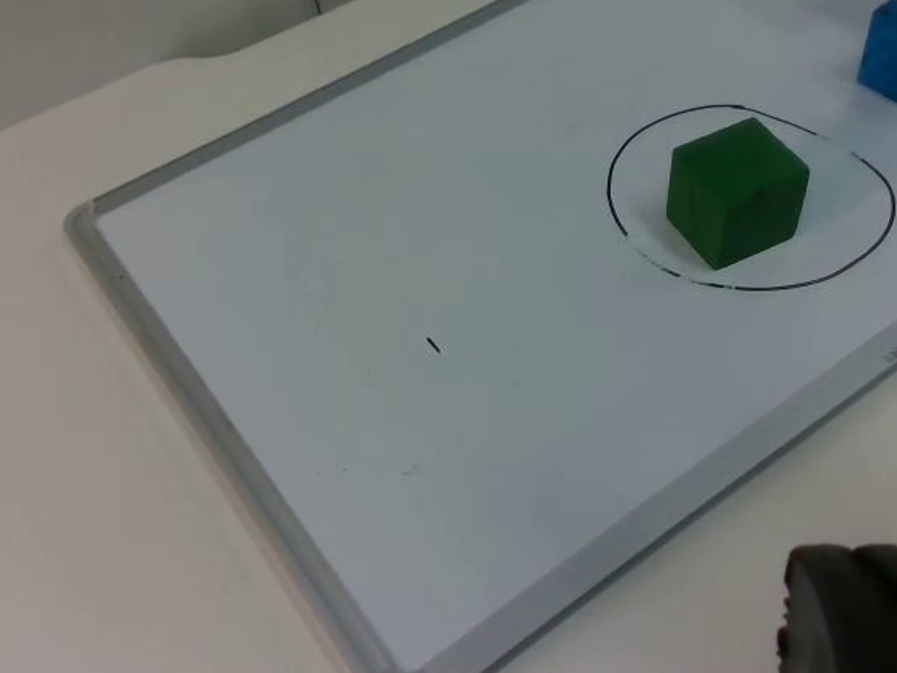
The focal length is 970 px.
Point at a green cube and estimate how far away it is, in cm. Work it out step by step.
Position in the image: (735, 193)
Edge pixels: (668, 221), (803, 163)
Span in the image = √((803 − 668)² + (221 − 163)²) = 147 px
Real span ≈ 7.4 cm
Depth = focal length × real span ÷ span in the image = 970 × 7.4 ÷ 147 = 48.8 cm
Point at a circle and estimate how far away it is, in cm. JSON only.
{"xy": [640, 244], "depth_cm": 53.6}
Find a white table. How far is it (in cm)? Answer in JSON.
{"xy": [46, 474], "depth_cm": 48.3}
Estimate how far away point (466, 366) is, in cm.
49.4
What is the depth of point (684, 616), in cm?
40.0
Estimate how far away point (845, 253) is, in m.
0.51
